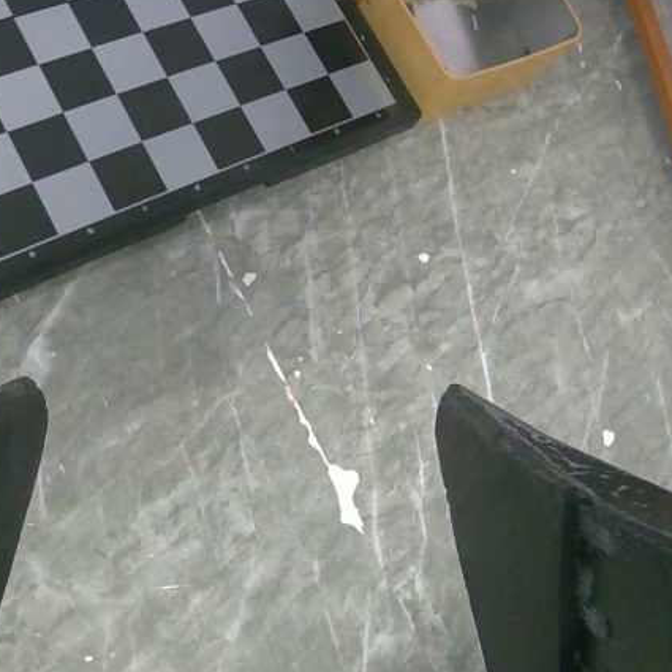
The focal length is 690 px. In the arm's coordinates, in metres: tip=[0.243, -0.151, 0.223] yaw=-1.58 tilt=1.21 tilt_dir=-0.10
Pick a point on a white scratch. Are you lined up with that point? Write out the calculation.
White scratch: pixel (343, 478)
Where the gripper would land if lowered vertically: (147, 469)
Gap right in the image ≈ 0.106 m
Gap up in the image ≈ 0.000 m
Image right, in the arm's axes = (cos(yaw), sin(yaw)) = (cos(-1.58), sin(-1.58)) = (-0.009, -1.000)
Image up, in the arm's axes = (-sin(yaw), cos(yaw)) = (1.000, -0.009)
Move = gap right * image right + gap up * image up = 0.106 * (-0.009, -1.000) + 0.000 * (1.000, -0.009) = (-0.001, -0.106) m
Goal = tip + move = (0.243, -0.151) + (-0.001, -0.106) = (0.242, -0.257) m
Distance to move = sqrt((-0.001)^2 + (-0.106)^2) = 0.106 m
Lined up (within 0.02 m)? 0.106 >= 0.02, so no
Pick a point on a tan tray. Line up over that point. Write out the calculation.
Tan tray: pixel (446, 90)
Where the gripper would land if lowered vertically: (147, 469)
Gap right in the image ≈ 0.163 m
Gap up in the image ≈ 0.230 m
Image right, in the arm's axes = (cos(yaw), sin(yaw)) = (cos(-1.58), sin(-1.58)) = (-0.009, -1.000)
Image up, in the arm's axes = (-sin(yaw), cos(yaw)) = (1.000, -0.009)
Move = gap right * image right + gap up * image up = 0.163 * (-0.009, -1.000) + 0.230 * (1.000, -0.009) = (0.229, -0.165) m
Goal = tip + move = (0.243, -0.151) + (0.229, -0.165) = (0.472, -0.316) m
Distance to move = sqrt(0.229^2 + (-0.165)^2) = 0.282 m
Lined up already (within 0.02 m)? 0.282 >= 0.02, so no
